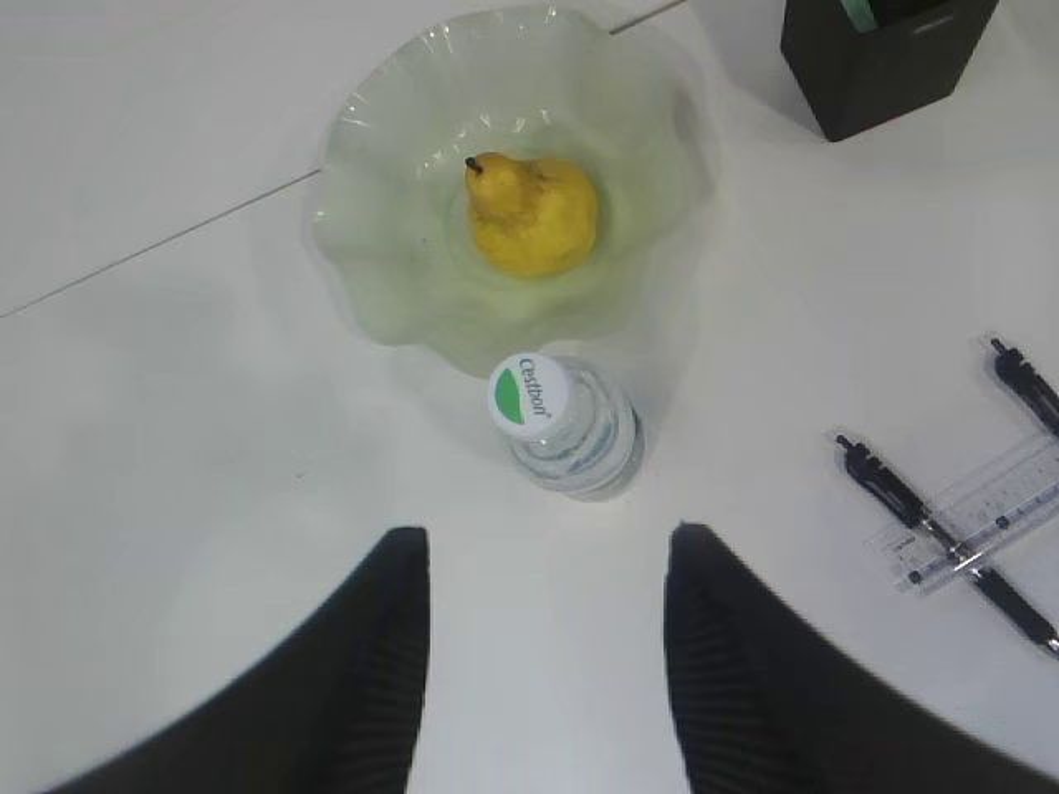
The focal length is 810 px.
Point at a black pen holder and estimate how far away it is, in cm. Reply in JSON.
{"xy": [869, 78], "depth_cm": 40.8}
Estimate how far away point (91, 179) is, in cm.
58.1
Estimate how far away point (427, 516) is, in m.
0.47
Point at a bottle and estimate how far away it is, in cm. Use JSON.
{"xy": [571, 425], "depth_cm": 29.7}
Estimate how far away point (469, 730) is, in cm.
43.8
